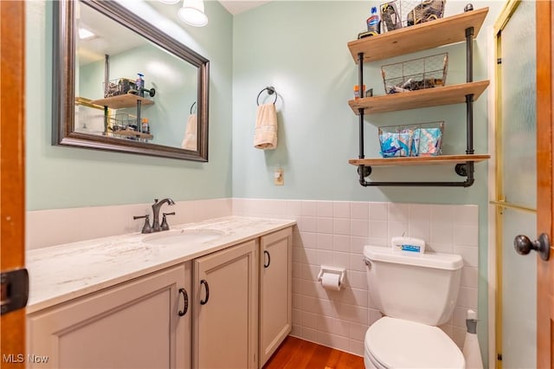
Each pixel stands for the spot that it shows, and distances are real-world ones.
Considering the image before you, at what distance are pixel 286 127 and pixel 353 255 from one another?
104cm

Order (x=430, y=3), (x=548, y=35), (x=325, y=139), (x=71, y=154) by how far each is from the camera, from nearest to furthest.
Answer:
(x=548, y=35) → (x=71, y=154) → (x=430, y=3) → (x=325, y=139)

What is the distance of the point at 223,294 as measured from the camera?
1134 mm

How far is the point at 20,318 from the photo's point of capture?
14.6 inches

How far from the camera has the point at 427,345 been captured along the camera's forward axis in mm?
1100

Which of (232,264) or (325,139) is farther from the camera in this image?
(325,139)

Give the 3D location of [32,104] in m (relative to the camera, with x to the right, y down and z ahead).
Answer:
(-0.96, -0.31, 0.98)

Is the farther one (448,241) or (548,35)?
(448,241)

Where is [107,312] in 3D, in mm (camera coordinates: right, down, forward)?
(-477, 360, 702)

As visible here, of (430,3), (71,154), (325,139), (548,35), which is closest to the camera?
(548,35)

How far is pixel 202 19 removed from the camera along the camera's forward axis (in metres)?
1.53

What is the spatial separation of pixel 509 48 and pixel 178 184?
1927mm

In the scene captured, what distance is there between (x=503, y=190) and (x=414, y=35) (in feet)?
3.06

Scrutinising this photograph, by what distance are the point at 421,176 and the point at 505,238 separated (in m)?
0.49

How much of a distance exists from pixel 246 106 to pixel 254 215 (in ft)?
2.97

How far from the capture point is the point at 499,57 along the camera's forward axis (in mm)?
1339

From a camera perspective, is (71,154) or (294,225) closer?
(71,154)

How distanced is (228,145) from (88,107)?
1.04m

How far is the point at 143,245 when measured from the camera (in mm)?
1093

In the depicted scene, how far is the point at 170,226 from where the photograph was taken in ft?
5.04

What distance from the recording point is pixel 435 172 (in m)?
1.47

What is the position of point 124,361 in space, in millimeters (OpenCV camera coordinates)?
(-455, 527, 741)

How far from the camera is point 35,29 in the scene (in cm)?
99
